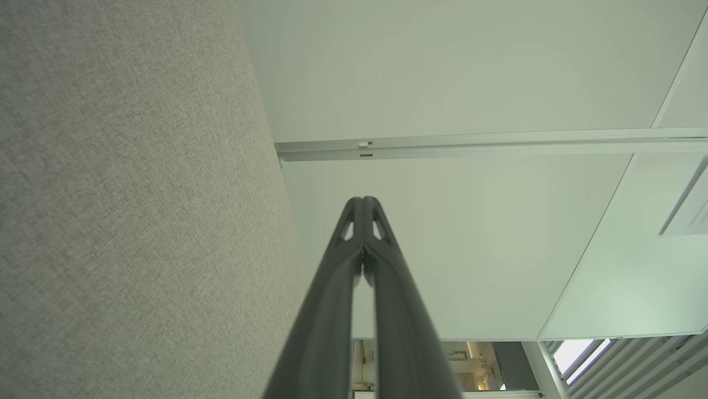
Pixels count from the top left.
- Please report the distance between the lens and the surface at (374,78). I need it in centimeters. Tell me briefly.
- Estimated at 64.7 cm.
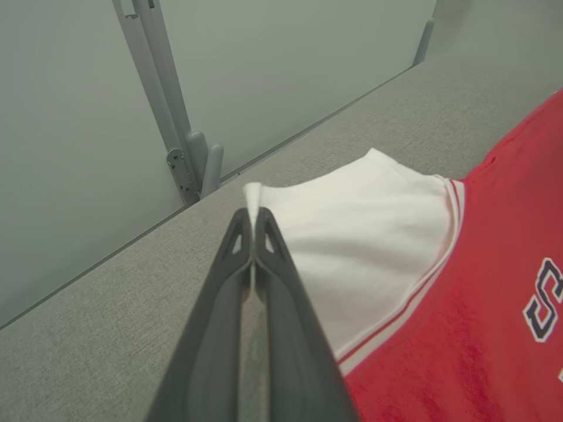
- Please report the distance between the lens and the surface at (121,351). I need it in centimeters. Tell me briefly.
- Estimated at 19.8 cm.
